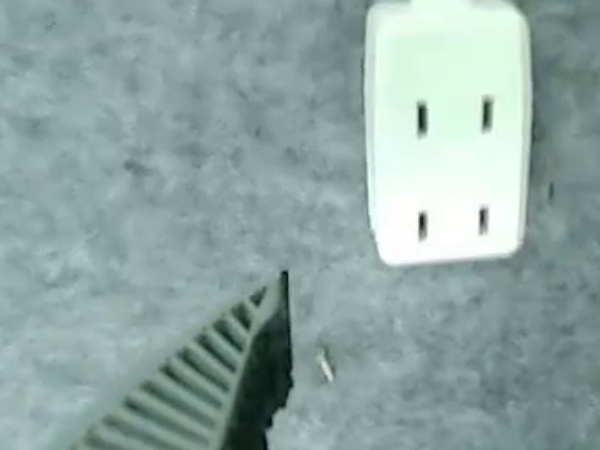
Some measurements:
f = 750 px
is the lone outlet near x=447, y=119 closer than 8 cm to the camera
No.
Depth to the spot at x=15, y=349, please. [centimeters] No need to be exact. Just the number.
19
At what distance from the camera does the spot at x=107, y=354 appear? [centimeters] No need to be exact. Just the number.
19
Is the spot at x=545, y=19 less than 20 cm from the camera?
Yes.
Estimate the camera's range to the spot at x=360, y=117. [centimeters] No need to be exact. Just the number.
16
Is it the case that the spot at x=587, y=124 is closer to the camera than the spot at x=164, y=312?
Yes.
